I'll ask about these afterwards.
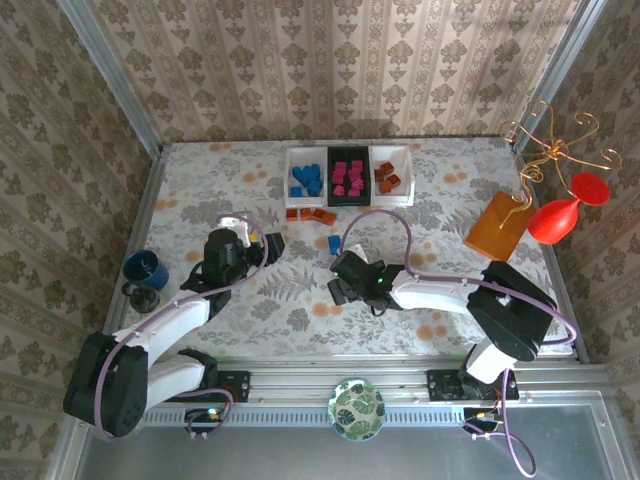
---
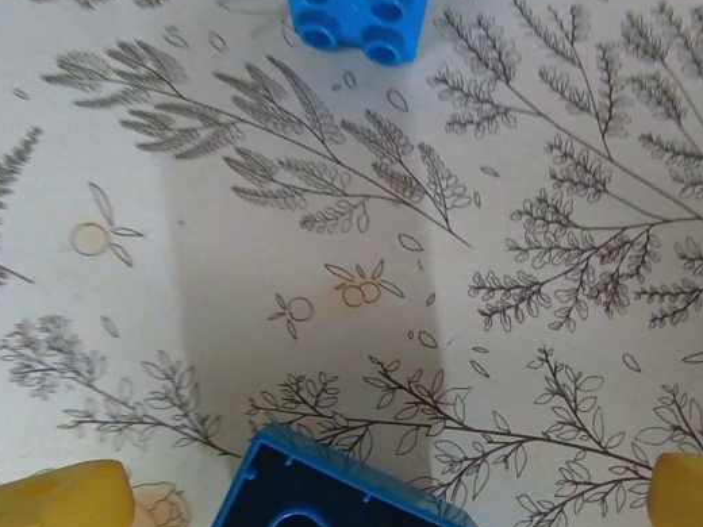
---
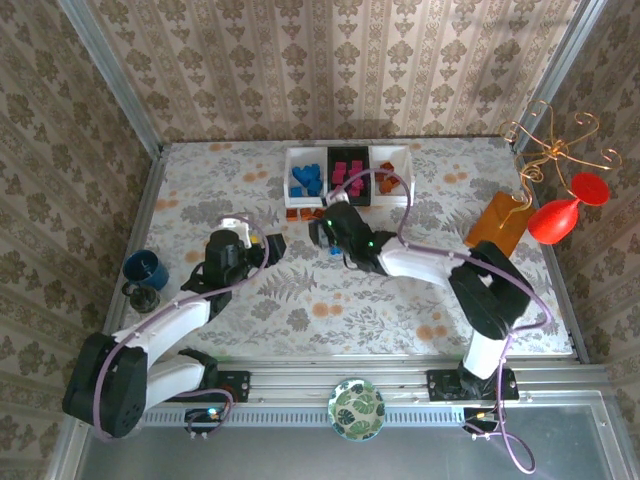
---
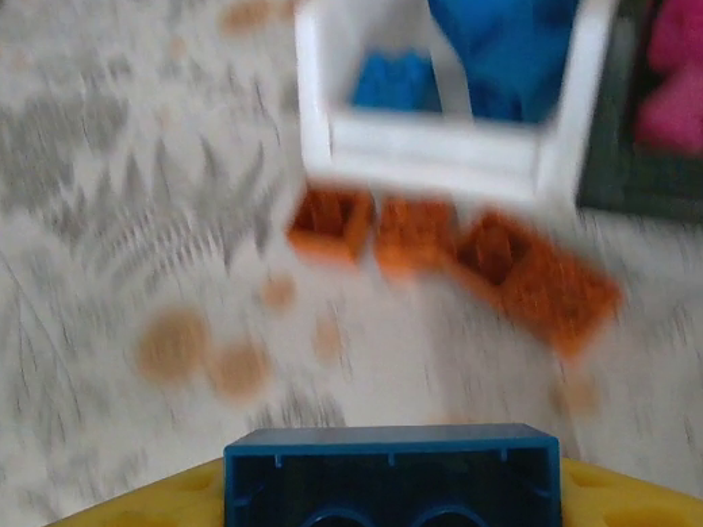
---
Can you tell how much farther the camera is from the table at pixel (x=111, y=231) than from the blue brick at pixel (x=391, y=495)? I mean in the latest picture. approximately 229 mm
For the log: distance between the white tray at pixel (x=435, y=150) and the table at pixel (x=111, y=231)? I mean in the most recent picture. approximately 195 mm
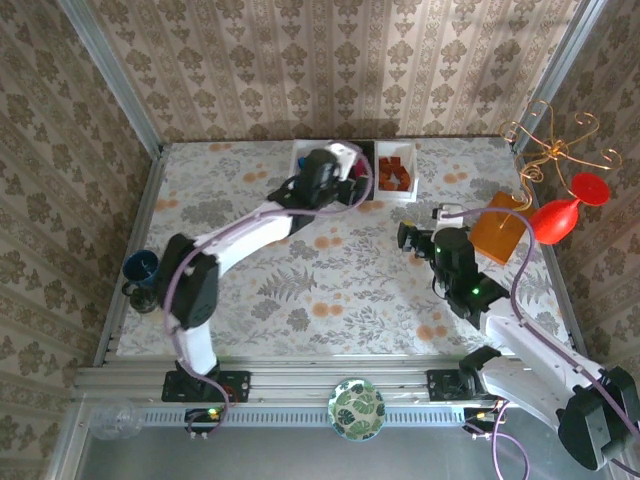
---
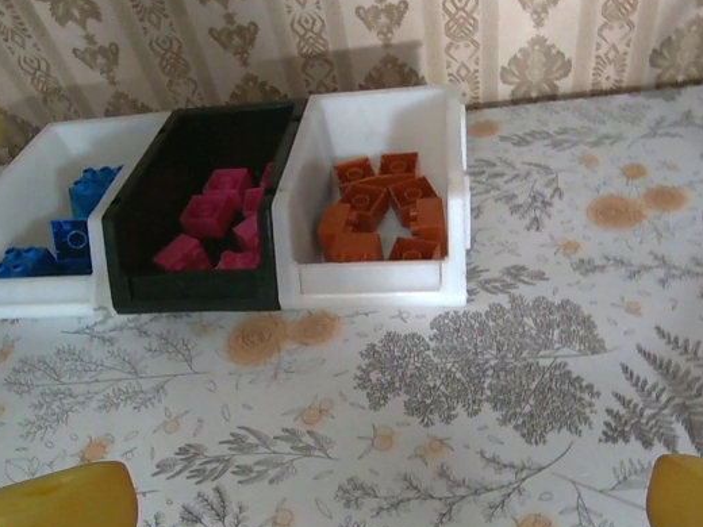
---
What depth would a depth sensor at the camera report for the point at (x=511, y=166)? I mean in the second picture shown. approximately 131 mm
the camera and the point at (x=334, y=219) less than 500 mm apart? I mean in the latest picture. yes
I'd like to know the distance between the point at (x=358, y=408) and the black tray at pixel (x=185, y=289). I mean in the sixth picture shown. approximately 141 mm
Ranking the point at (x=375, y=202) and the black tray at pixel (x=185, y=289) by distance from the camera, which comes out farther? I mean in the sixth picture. the point at (x=375, y=202)
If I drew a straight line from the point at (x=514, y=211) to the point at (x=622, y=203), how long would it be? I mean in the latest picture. approximately 82 mm
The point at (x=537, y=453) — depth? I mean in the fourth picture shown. approximately 75 mm
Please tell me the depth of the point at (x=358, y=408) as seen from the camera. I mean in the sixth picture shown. approximately 316 mm
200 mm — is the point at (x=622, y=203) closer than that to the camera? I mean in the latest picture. no
